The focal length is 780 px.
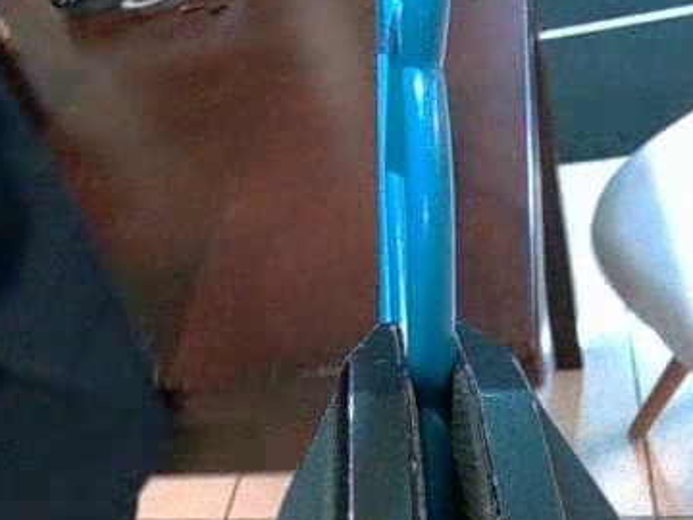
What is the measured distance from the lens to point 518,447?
0.255 ft

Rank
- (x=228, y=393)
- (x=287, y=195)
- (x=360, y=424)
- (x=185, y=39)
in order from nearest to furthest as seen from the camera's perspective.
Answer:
(x=360, y=424)
(x=228, y=393)
(x=287, y=195)
(x=185, y=39)

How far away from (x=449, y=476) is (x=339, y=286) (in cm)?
19.4

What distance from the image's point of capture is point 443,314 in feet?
0.300

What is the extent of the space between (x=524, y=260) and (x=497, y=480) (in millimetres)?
192

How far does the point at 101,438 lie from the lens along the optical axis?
258mm

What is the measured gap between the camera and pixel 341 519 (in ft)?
0.238

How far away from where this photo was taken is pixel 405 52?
9.3 centimetres

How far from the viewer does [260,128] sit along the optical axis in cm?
39.9

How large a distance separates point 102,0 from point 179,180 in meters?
0.400

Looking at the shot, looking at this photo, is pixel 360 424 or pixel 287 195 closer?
pixel 360 424

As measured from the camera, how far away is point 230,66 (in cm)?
48.4

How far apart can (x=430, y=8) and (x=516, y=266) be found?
178 millimetres

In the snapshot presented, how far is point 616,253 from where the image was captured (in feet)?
2.269

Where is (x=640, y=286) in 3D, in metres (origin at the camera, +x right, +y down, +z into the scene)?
(0.254, 0.022, 0.675)

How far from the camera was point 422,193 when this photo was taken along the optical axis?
9.0 cm

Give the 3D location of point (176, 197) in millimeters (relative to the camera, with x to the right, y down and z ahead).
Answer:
(-79, -29, 360)

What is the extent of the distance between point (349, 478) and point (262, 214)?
0.843 feet

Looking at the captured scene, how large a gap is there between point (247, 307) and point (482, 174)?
4.05 inches

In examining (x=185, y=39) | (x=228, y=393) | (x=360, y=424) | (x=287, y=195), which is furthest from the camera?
(x=185, y=39)

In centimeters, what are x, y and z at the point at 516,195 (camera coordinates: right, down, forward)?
(6.2, -2.4, 28.5)

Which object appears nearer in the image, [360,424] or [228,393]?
[360,424]

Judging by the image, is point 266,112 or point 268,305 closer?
point 268,305
